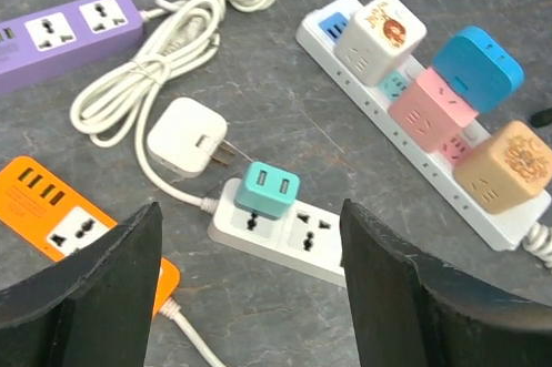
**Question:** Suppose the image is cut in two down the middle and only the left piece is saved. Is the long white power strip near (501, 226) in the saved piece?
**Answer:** No.

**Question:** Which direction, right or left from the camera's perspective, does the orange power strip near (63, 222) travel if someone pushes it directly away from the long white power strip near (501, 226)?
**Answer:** Left.

